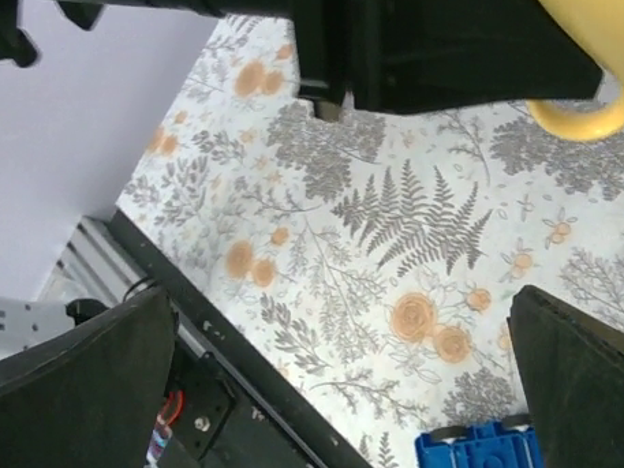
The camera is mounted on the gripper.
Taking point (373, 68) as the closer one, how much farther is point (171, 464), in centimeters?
40.1 centimeters
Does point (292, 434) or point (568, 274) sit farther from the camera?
point (292, 434)
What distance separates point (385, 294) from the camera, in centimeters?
49.6 centimeters
